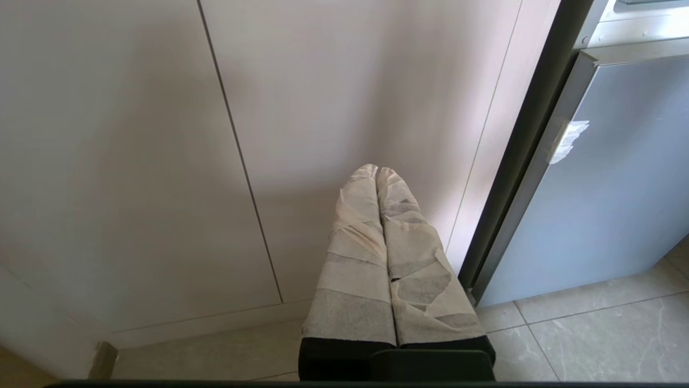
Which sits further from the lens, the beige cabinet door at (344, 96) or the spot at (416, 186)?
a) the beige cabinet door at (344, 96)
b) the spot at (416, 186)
b
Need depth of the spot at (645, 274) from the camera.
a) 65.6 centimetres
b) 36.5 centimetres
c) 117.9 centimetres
c
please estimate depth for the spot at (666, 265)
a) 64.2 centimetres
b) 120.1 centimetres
b
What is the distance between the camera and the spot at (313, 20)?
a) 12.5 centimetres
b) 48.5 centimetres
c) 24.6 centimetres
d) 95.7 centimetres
b
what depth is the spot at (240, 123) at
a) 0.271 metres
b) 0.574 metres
b
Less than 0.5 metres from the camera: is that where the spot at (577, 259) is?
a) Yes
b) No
b
